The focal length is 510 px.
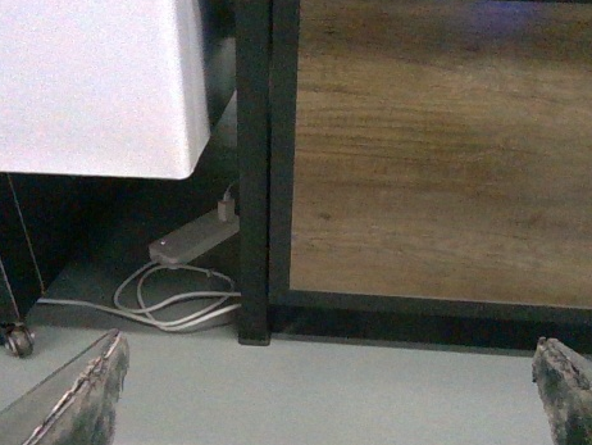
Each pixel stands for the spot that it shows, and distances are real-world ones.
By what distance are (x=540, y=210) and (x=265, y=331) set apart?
1.427 feet

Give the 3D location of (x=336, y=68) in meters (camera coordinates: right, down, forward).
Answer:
(0.046, -0.175, 0.591)

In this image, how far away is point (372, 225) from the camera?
2.267 feet

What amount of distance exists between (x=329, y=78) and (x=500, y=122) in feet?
0.677

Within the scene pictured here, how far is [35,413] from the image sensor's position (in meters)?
0.071

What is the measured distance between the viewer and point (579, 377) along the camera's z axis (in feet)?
0.282

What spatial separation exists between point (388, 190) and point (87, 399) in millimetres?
606

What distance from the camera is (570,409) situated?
3.46 inches

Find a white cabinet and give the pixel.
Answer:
(30, 46)

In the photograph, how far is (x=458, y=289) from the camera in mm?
733

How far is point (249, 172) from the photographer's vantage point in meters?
0.665

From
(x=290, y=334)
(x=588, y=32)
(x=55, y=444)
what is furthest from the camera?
(x=290, y=334)

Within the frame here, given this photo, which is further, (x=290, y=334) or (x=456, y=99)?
(x=290, y=334)

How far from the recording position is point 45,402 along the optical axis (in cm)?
7.3

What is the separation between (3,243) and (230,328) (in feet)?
1.226

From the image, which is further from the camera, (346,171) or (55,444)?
(346,171)

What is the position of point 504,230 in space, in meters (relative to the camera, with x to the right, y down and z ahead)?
(0.275, 0.011, 0.680)

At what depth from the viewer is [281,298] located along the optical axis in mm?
775
